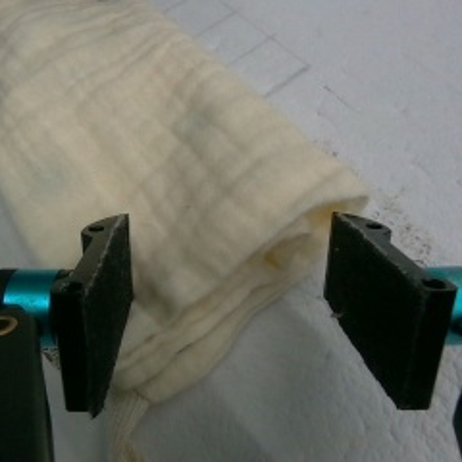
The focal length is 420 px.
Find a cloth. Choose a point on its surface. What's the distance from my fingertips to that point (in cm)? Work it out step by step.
Where the fingertips would meet: pixel (219, 255), depth: about 11.2 cm
Cloth: pixel (183, 162), depth: about 11.5 cm
Forward = object depth - fingertip depth = 11.5 - 11.2 = 0.3 cm
Right of the fingertips: about -0.9 cm
Down from the fingertips: about -2.5 cm
Straight-line distance = sqrt(forward^2 + right^2 + down^2) = sqrt(0.3^2 + (-0.9)^2 + (-2.5)^2) = 2.7 cm
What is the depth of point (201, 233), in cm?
10.0
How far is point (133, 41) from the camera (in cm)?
14.8
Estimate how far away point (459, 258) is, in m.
0.12
